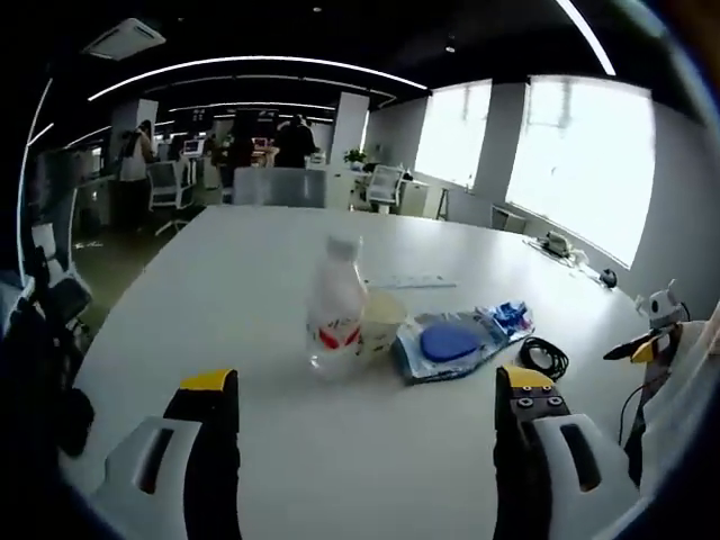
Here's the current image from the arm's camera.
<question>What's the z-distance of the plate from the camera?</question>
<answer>I don't see any plate in this image.</answer>
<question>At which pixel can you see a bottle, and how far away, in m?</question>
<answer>(335, 306), 0.23 meters</answer>
